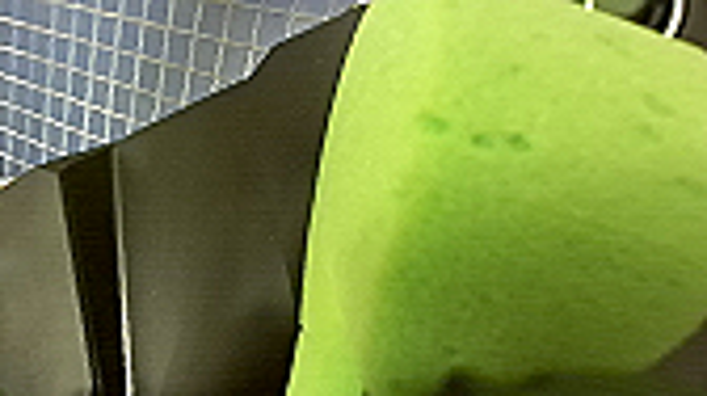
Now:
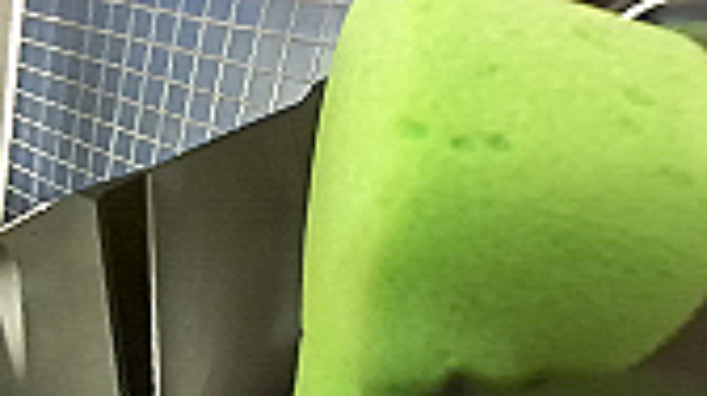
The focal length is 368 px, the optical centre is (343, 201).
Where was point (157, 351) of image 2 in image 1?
[128, 323]
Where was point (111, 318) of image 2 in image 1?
[78, 289]
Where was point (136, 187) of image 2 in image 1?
[102, 162]
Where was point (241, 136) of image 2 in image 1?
[205, 107]
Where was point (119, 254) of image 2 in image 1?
[85, 228]
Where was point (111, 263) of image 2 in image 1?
[76, 237]
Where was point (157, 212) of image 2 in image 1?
[123, 187]
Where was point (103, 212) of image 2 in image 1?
[65, 187]
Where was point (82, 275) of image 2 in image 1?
[47, 249]
